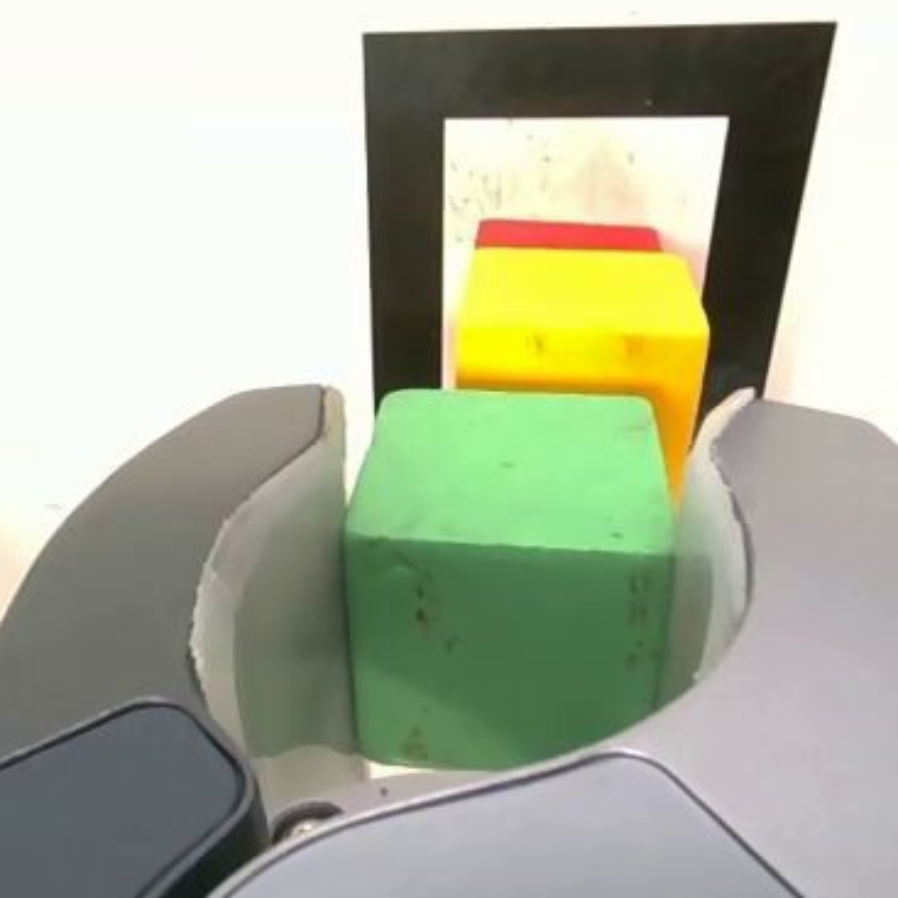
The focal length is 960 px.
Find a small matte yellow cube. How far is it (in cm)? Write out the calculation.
Pixel: (571, 324)
Endpoints: (459, 340), (701, 381)
Size in the image = sqrt((701 - 459)**2 + (381 - 340)**2) = 245 px
True size ~ 3.9 cm
Depth = focal length * true size / size in the image = 960 * 3.9 / 245 = 15.3 cm
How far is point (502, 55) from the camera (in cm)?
20.7
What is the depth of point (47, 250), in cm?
25.0
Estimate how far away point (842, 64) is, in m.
0.196
